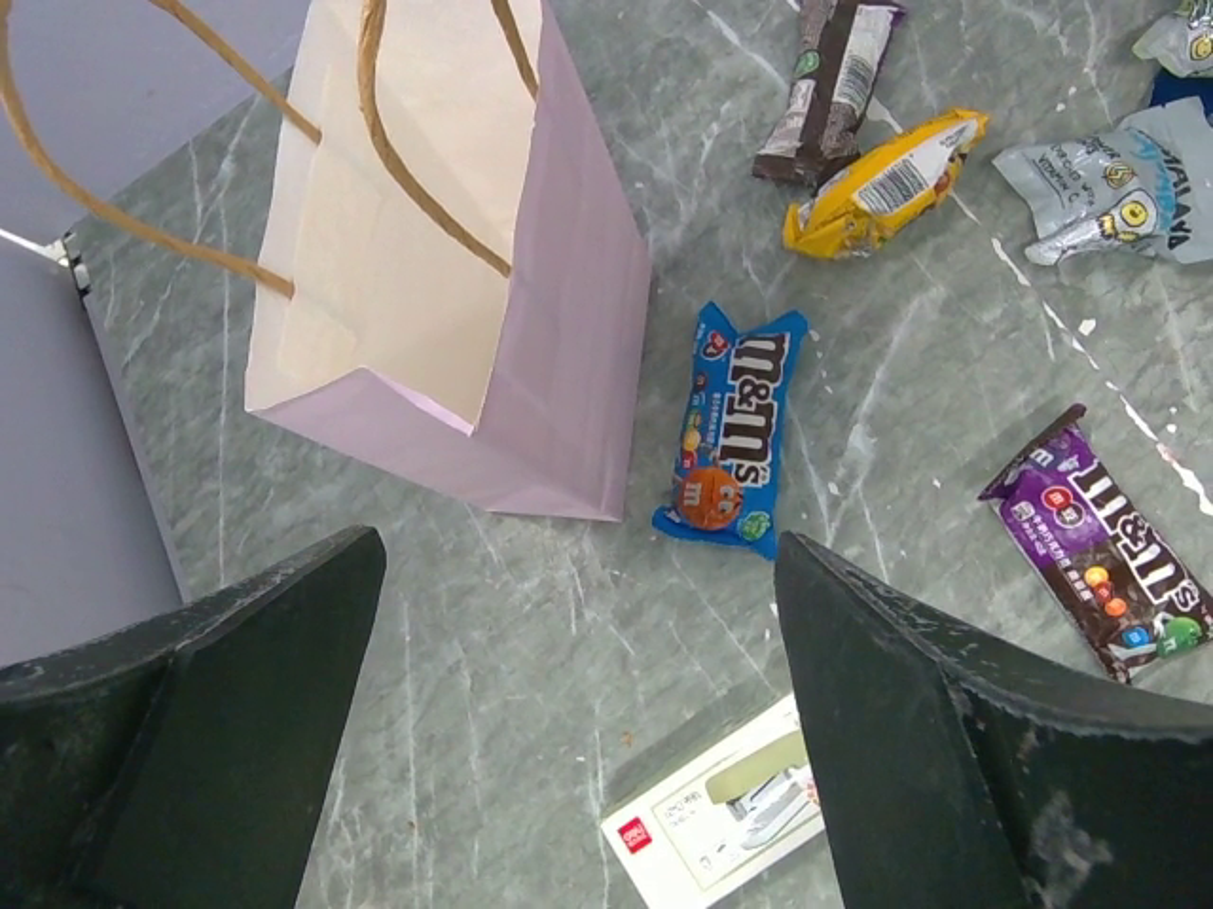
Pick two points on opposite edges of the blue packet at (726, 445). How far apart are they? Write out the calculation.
True size ≈ 10.7 cm
Endpoints: (713, 542), (743, 334)
Size in the image = sqrt((743 - 713)^2 + (542 - 334)^2) = 210 px
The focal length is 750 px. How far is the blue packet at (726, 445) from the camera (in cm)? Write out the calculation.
Depth = focal length * true size / size in the image = 750 * 10.7 / 210 = 38.2 cm
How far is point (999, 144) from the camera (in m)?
0.388
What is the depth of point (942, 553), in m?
0.356
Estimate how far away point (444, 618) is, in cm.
41.6
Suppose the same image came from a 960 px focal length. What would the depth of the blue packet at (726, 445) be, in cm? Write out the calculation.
Depth = focal length * true size / size in the image = 960 * 10.7 / 210 = 48.9 cm
